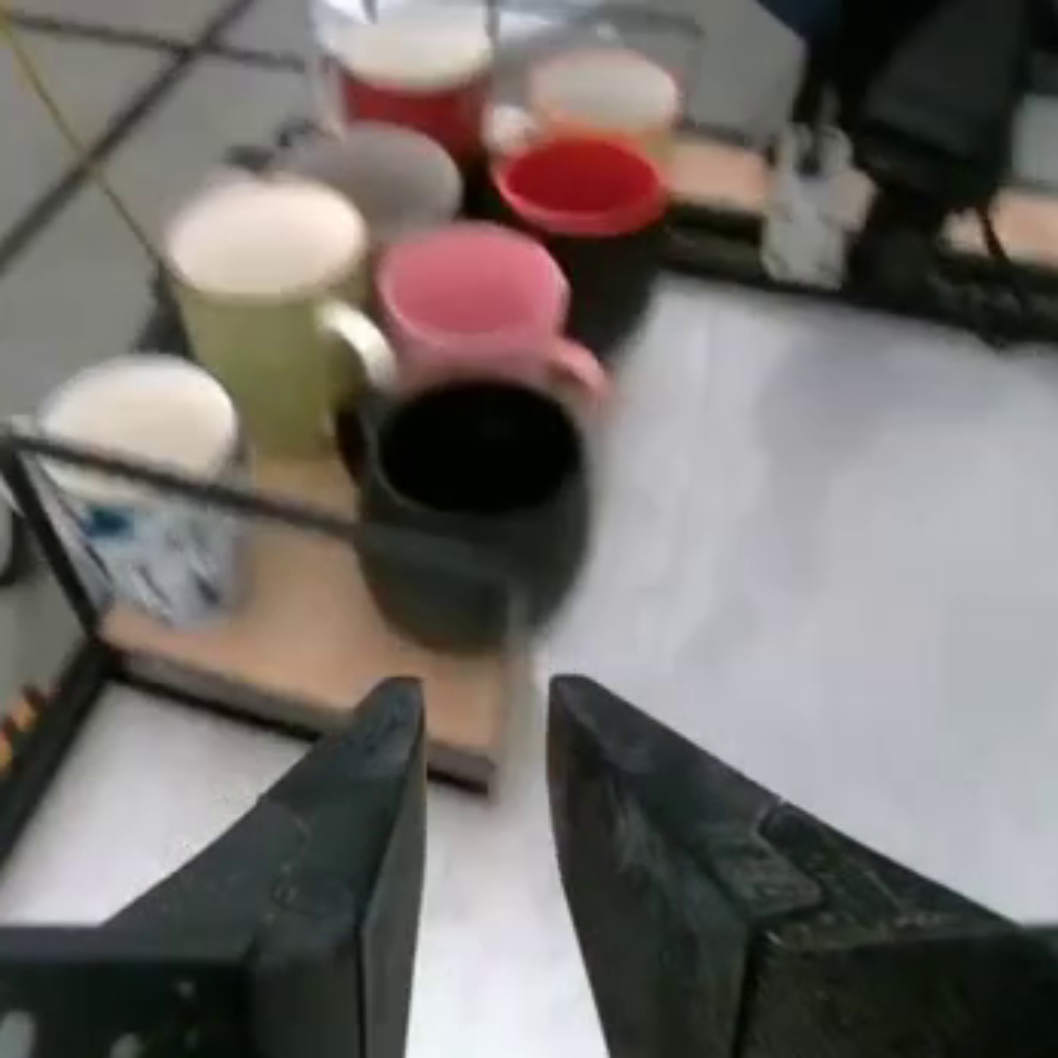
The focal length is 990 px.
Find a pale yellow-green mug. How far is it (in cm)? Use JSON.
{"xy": [269, 233], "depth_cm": 46.9}
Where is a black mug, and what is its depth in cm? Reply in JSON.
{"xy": [458, 446], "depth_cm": 43.1}
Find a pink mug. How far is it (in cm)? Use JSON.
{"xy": [474, 291], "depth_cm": 48.7}
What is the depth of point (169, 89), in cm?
252.5
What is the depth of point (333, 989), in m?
0.05
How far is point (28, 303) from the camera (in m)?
2.02
